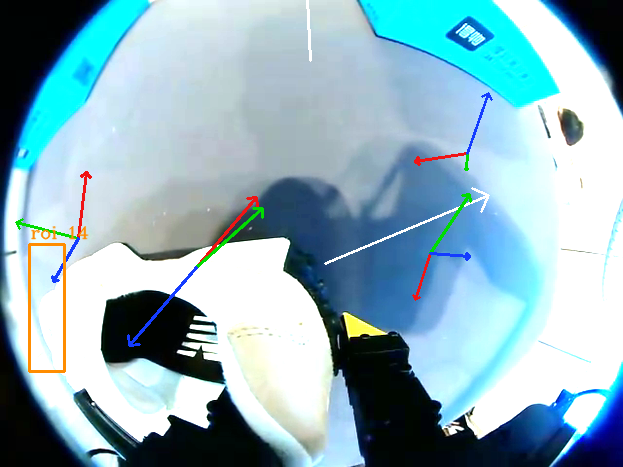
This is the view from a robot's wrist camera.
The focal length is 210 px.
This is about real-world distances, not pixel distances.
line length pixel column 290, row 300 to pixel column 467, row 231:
0.20 meters.
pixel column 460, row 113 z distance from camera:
0.17 meters.
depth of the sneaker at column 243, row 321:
0.06 meters.
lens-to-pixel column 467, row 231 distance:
0.18 meters.
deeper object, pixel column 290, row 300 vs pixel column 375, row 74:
Pixel column 375, row 74.
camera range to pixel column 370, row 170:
0.15 meters.
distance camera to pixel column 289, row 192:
0.14 meters.
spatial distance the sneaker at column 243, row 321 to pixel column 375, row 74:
0.22 meters.
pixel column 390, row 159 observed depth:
0.16 meters.
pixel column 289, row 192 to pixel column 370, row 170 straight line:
0.07 meters.
